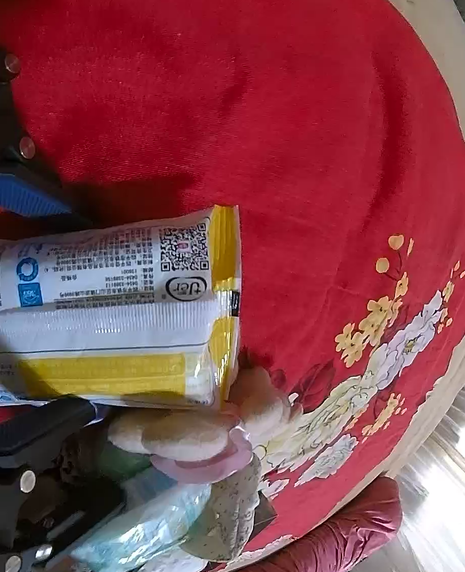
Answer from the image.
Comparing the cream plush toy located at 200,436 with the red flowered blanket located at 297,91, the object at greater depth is the red flowered blanket.
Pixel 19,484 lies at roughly 5.4cm from the camera.
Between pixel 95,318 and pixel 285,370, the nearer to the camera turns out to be pixel 95,318.
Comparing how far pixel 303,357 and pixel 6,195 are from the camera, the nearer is pixel 6,195.
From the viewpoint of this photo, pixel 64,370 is 8.7cm away.
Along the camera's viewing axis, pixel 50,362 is 8.5cm out.
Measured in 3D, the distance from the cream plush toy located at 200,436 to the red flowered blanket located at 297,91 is 14.7cm.
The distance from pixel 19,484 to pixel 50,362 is 4.2cm.
